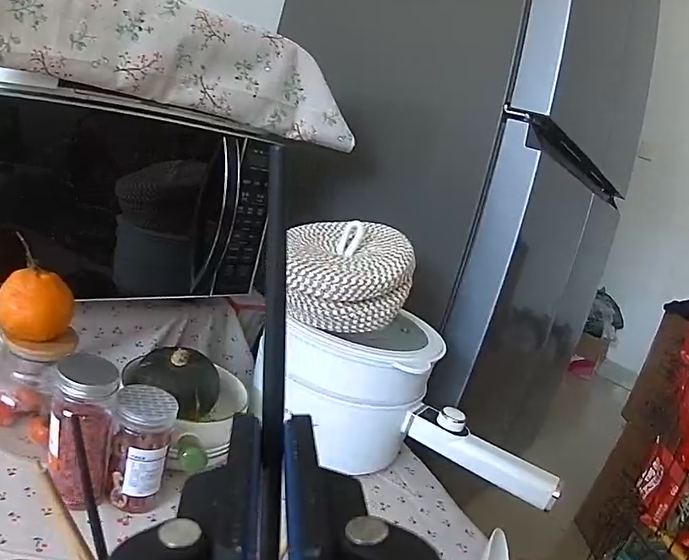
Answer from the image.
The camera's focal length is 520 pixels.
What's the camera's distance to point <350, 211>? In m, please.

0.890

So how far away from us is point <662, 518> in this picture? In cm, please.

46.3

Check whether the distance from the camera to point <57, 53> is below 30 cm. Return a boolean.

false

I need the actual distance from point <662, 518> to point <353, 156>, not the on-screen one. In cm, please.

72.3

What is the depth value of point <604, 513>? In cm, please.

107.0

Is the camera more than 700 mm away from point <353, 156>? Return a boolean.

true

